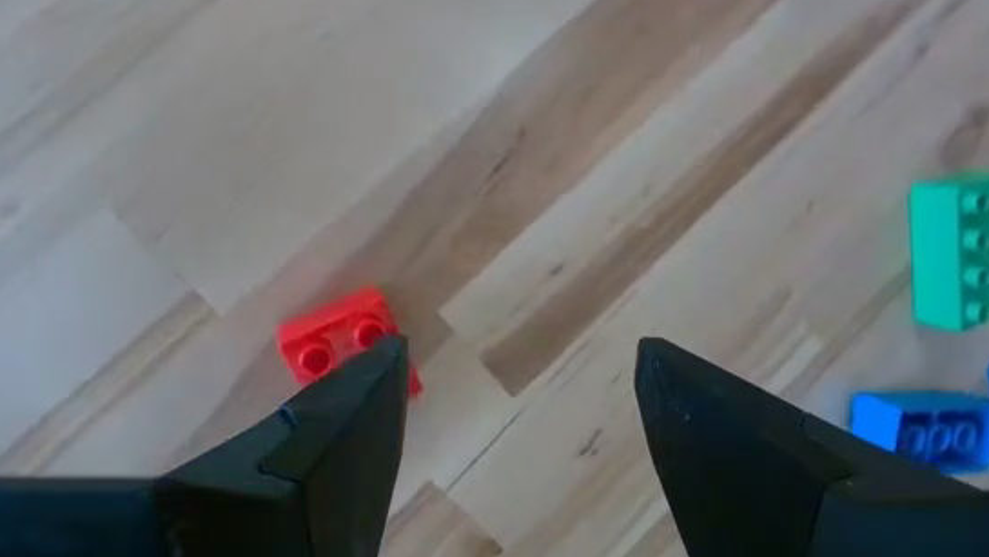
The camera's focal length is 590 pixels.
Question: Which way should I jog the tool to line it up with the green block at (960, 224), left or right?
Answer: right

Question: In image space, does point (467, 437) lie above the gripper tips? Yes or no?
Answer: no

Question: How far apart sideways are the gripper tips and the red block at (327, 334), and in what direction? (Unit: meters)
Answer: 0.053 m to the left

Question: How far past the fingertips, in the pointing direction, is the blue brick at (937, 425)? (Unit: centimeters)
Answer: 11.8 cm

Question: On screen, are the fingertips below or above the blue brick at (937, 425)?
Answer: above

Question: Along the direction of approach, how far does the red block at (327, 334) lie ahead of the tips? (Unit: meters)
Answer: 0.051 m

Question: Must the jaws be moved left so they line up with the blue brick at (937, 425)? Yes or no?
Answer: no

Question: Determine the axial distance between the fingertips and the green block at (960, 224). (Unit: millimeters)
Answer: 133 mm

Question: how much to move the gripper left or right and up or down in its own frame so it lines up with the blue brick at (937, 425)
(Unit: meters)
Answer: 0.188 m to the right; 0.096 m down

